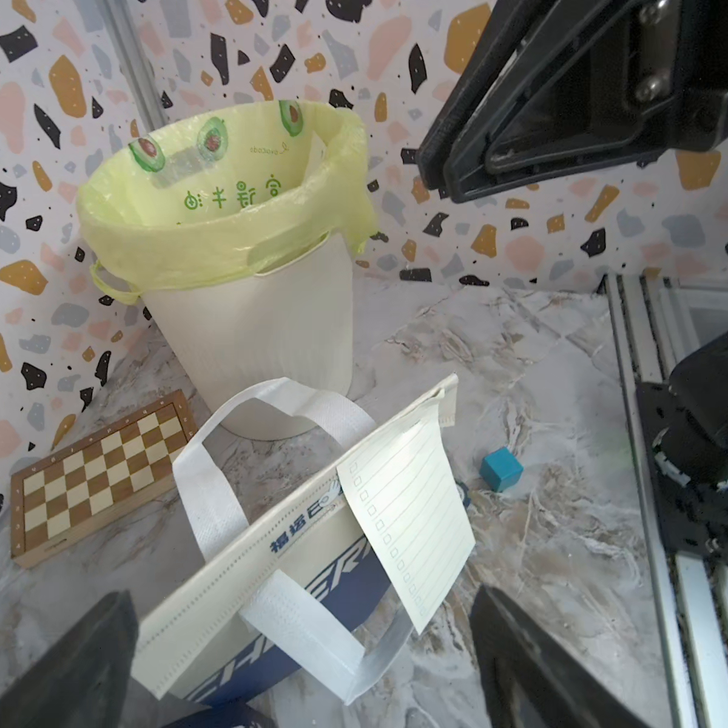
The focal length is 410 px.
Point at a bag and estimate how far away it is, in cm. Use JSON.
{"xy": [241, 625], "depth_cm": 20.1}
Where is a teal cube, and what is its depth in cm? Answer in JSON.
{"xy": [500, 471], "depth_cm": 43.6}
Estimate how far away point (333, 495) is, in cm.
20.4
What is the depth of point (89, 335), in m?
0.654
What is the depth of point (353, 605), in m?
0.297
